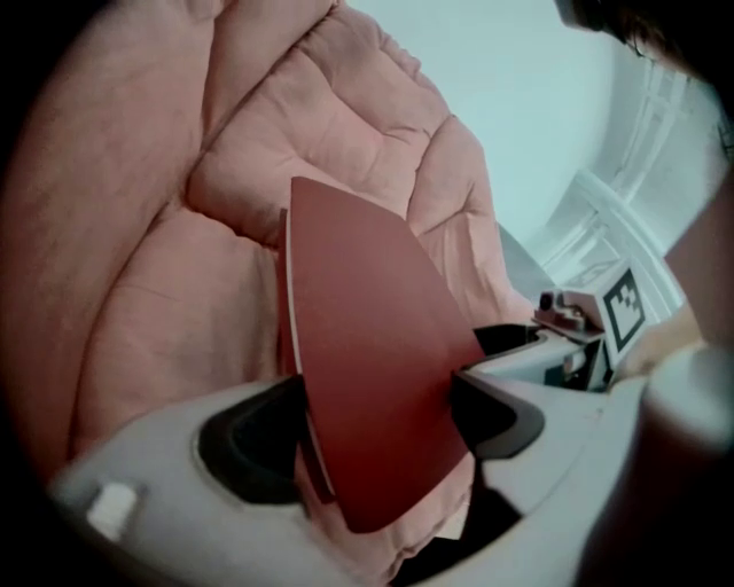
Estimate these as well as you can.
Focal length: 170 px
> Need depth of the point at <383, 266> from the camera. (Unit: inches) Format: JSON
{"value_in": 5.3}
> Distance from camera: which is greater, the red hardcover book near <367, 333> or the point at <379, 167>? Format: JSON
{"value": "point at <379, 167>"}
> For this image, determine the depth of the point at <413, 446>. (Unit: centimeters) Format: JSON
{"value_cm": 7.9}
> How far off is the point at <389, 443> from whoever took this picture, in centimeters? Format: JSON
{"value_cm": 7.4}
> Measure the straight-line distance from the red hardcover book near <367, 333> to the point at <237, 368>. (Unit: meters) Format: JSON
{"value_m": 0.107}
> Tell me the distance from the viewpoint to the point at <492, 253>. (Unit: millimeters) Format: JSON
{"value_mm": 284}
